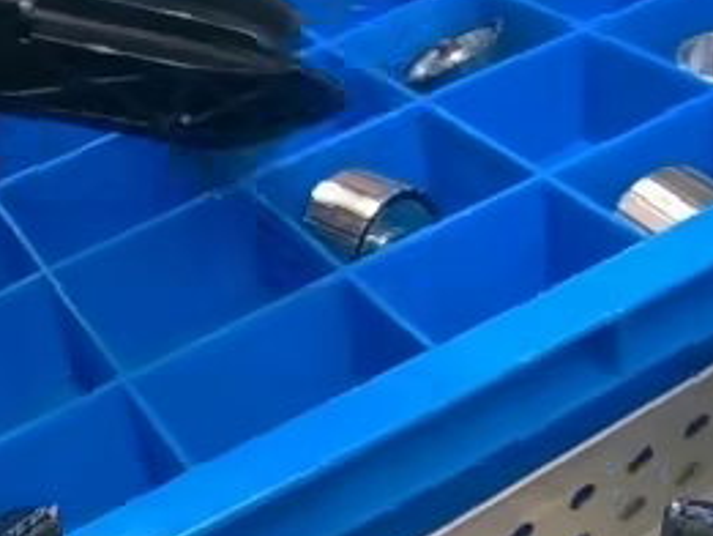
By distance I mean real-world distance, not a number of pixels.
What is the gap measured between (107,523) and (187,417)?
2.50 inches

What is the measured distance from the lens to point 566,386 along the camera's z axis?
215 mm

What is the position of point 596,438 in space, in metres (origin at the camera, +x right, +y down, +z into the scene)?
(0.045, 0.032, 0.207)

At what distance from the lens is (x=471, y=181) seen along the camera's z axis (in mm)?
295

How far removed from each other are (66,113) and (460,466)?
0.113 metres

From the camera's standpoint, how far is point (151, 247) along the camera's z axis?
0.919 feet

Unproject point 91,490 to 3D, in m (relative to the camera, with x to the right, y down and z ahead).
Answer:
(-0.060, 0.050, 0.236)

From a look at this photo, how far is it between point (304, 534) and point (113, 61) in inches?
4.23

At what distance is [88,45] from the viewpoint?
0.227m

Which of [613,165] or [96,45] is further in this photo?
[613,165]

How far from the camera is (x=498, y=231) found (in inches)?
10.61

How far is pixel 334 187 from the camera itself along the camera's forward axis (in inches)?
11.29

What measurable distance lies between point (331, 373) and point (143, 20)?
9.0 centimetres

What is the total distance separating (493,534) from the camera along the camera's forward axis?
0.663 ft

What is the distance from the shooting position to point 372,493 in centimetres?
20.0

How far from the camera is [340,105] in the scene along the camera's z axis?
0.270 meters

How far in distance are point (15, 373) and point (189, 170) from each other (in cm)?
8.4

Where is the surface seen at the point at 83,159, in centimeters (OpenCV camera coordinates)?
(-7.7, -3.0, 30.7)
